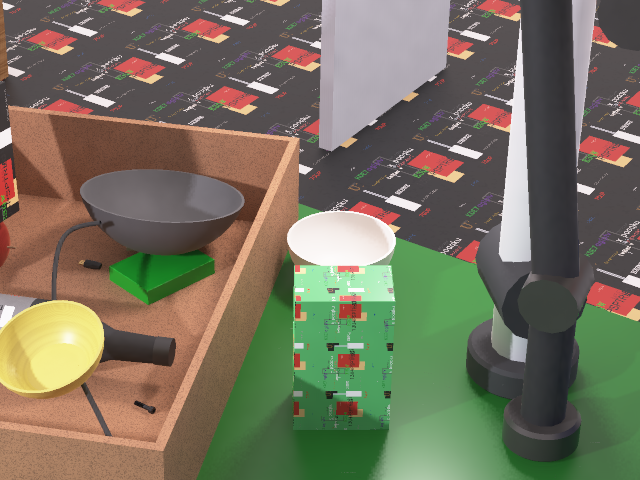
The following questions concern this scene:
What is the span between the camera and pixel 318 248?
80.66 inches

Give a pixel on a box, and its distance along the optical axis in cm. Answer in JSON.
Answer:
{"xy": [342, 347], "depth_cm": 173.0}

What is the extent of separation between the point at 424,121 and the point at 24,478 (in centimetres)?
254.0

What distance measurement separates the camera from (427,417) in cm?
180.6

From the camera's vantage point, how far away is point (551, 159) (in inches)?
62.50

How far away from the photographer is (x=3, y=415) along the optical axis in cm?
178.9

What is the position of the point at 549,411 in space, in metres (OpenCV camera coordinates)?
(0.227, 0.169, 1.730)

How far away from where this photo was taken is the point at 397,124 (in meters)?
4.03

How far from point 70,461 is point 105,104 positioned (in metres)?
2.57

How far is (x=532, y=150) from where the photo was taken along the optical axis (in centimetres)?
159.4

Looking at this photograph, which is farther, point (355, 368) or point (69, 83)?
point (69, 83)

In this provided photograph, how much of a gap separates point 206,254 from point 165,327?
6.15 inches

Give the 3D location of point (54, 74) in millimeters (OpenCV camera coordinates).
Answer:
(-639, -398, 4215)

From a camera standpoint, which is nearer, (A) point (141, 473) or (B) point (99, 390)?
(A) point (141, 473)

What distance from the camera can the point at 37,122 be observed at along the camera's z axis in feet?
6.92

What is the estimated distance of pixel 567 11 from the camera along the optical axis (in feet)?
5.00

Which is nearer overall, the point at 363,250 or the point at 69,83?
the point at 363,250

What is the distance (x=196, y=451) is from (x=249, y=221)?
1.584 feet
